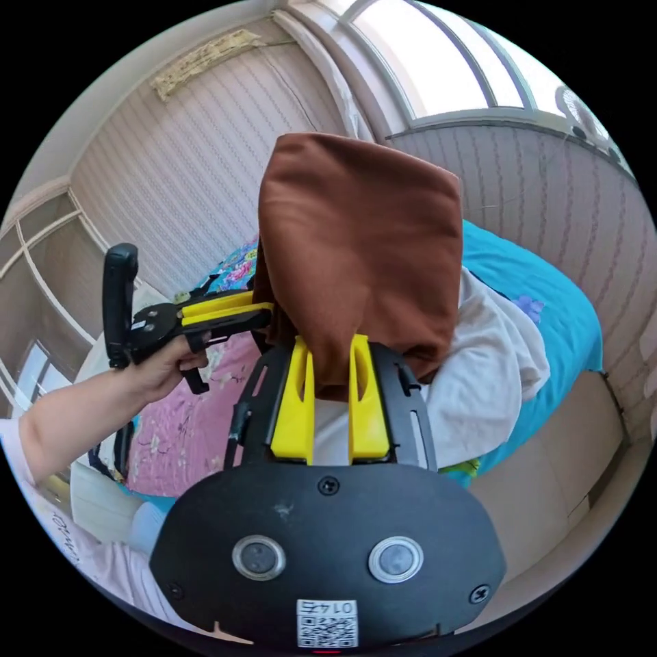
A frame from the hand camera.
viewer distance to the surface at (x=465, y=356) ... 21 cm
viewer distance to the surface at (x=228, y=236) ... 160 cm
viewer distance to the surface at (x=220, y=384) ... 53 cm
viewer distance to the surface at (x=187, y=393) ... 60 cm
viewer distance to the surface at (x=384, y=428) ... 7 cm
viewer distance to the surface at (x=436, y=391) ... 22 cm
